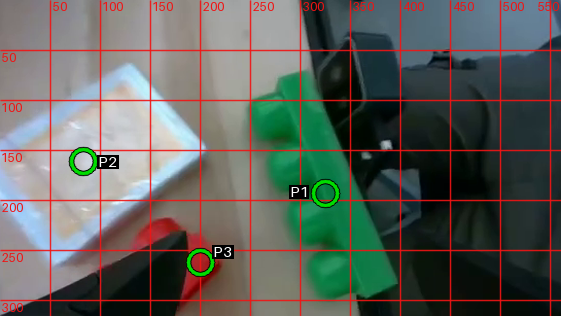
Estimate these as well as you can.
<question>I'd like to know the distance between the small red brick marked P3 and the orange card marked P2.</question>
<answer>~8 cm.</answer>
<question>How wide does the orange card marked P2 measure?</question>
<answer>~9 cm.</answer>
